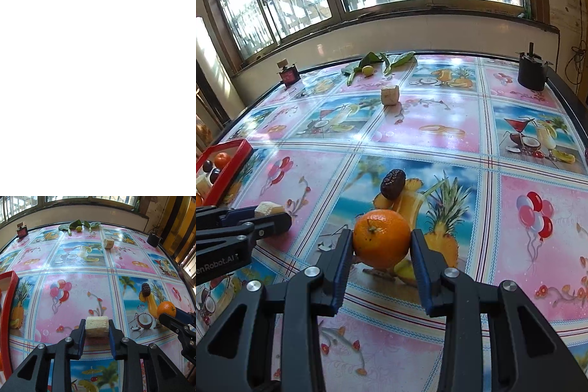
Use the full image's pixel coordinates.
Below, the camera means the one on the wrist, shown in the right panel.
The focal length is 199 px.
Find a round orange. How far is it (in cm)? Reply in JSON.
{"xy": [381, 237], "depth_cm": 10.3}
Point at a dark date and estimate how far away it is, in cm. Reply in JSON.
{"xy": [393, 183], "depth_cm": 16.0}
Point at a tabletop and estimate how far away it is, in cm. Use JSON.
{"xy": [543, 247], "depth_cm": 10.8}
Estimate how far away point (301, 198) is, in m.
0.196
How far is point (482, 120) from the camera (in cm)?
21.2
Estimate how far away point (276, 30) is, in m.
1.091
